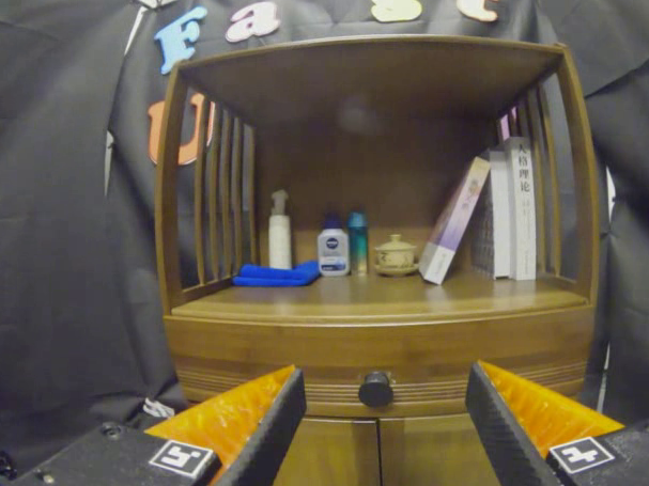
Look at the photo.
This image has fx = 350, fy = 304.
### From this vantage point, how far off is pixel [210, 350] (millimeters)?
409

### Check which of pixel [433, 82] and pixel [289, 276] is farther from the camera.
pixel [289, 276]

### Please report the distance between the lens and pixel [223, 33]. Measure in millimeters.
1107

